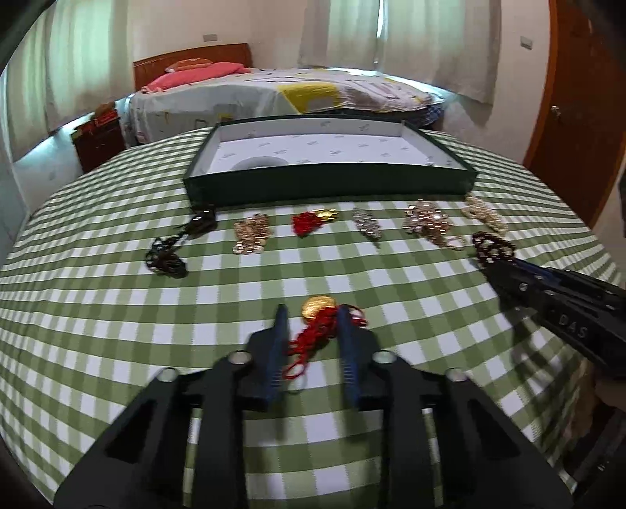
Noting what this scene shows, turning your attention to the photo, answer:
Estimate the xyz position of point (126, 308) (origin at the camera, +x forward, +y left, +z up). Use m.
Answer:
(0.131, 0.133, -0.040)

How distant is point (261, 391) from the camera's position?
0.065m

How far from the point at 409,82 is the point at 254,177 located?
1.799 m

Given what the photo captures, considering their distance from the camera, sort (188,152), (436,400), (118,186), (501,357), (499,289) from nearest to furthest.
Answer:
(436,400), (501,357), (499,289), (118,186), (188,152)

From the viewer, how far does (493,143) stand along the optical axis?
1.223m

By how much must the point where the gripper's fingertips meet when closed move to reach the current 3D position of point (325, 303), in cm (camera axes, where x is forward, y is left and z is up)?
(1.1, -0.7, 0.5)

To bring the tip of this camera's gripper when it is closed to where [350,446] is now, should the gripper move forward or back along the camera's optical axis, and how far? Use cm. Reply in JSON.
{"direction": "back", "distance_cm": 4.4}

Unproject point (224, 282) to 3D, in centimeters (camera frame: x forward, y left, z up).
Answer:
(15.5, 6.0, -2.0)

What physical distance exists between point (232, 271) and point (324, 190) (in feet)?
0.388

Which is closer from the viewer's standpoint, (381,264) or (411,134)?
(381,264)

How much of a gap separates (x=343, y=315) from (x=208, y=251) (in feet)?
0.386

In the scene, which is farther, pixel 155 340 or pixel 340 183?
pixel 340 183

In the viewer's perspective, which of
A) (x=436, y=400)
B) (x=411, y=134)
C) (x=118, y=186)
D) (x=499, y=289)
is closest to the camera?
(x=436, y=400)

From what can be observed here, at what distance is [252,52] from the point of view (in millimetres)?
2038

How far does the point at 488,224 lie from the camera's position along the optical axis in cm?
21.6

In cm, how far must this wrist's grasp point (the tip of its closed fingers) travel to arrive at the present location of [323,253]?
5.9

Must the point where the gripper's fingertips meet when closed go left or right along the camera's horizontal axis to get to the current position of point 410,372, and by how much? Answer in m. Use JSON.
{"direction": "right", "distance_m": 0.032}

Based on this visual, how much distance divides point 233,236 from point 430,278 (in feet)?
0.511

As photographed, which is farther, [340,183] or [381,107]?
[381,107]

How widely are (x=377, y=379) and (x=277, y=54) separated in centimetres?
285.3

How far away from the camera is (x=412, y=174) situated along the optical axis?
0.741ft

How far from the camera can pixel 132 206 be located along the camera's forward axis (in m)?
0.222

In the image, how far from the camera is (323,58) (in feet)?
5.149

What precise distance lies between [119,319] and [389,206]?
0.827 ft

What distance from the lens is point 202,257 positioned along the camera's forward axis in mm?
170

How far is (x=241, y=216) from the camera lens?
20.7cm

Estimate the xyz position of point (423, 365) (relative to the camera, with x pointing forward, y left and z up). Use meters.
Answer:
(0.116, -0.062, -0.064)
